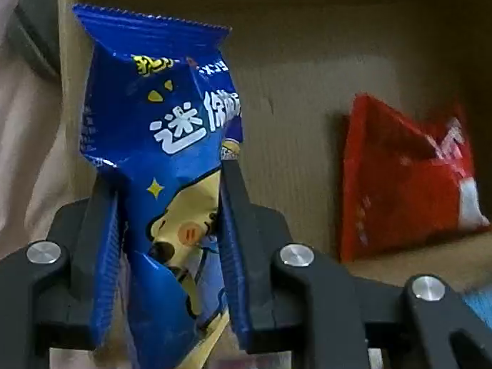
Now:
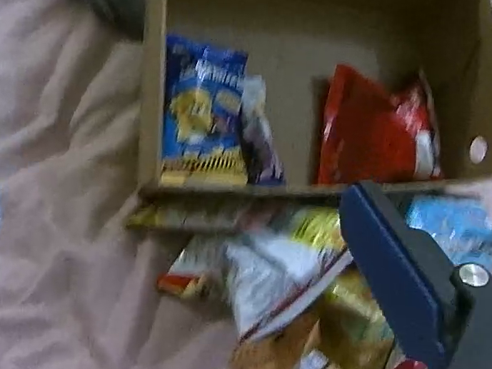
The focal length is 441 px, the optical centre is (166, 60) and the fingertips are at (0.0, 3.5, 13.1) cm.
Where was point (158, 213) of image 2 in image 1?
[126, 348]
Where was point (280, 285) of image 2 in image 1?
out of view
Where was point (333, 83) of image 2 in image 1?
[353, 121]
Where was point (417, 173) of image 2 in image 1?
[461, 229]
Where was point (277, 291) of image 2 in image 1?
out of view
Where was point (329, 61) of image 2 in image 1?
[342, 86]
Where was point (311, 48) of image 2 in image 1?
[317, 75]
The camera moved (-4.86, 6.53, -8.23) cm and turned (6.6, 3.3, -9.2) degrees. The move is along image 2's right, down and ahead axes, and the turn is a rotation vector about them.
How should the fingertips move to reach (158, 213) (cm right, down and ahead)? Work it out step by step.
Same point in image 1: (126, 348)
Lens distortion: too large to triangulate
Depth ≈ 25.7 cm
Right of the camera ≈ -0.5 cm
Down from the camera ≈ 9.3 cm
From the fingertips = (right, down, depth) - fingertips = (-0.5, 9.3, 25.7) - (0.0, 3.5, 13.1) = (-0.5, 5.8, 12.6) cm
Would the fingertips close on that exact spot? no
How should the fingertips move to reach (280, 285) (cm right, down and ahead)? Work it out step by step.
Same point in image 1: out of view, so can't triangulate
Depth ≈ 18.1 cm
Right of the camera ≈ 5.3 cm
Down from the camera ≈ 10.5 cm
From the fingertips = (right, down, depth) - fingertips = (5.3, 10.5, 18.1) - (0.0, 3.5, 13.1) = (5.3, 7.0, 5.0) cm
Would the fingertips close on that exact spot? no
